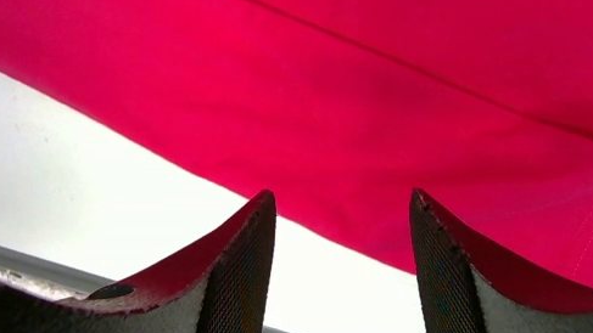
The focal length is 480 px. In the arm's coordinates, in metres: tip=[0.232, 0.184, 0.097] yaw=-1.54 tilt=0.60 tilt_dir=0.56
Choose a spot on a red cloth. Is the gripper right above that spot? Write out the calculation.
Red cloth: pixel (326, 20)
Where the gripper would land: (404, 107)
Offset right in the image ~ -0.038 m
Offset up in the image ~ 0.039 m
Image right, in the arm's axes = (cos(yaw), sin(yaw)) = (cos(-1.54), sin(-1.54)) = (0.031, -1.000)
Image up, in the arm's axes = (-sin(yaw), cos(yaw)) = (1.000, 0.031)
Move = offset right * image right + offset up * image up = -0.038 * (0.031, -1.000) + 0.039 * (1.000, 0.031) = (0.038, 0.039) m
Goal = tip + move = (0.232, 0.184) + (0.038, 0.039) = (0.270, 0.223) m
Length of the move = sqrt(0.038**2 + 0.039**2) = 0.054 m
Lined up (within 0.02 m)? 0.054 >= 0.02, so no
